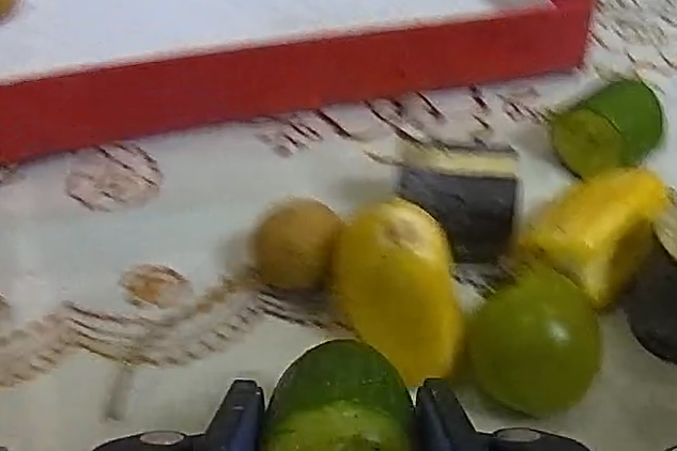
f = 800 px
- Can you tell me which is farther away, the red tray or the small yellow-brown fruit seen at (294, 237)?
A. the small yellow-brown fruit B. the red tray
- B
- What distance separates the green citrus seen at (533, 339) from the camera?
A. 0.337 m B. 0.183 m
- B
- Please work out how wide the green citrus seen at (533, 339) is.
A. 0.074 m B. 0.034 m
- B
